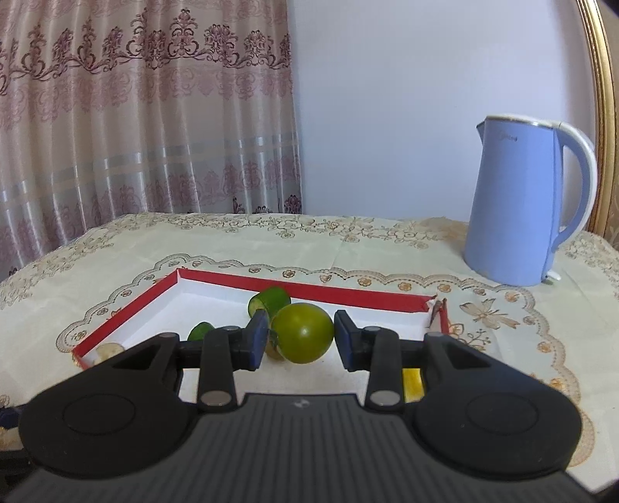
The spot at (x=172, y=115) sits 912 millimetres from the camera.
Weighing the spot at (x=533, y=202) against the spot at (x=266, y=182) for camera distance, the nearer is the spot at (x=533, y=202).
Between the spot at (x=173, y=29) and the spot at (x=358, y=294), the one that comes first in depth is the spot at (x=358, y=294).
Looking through the camera, the spot at (x=403, y=349) is about 86 millimetres away.
Looking through the camera, the spot at (x=240, y=362) is about 88 millimetres away.
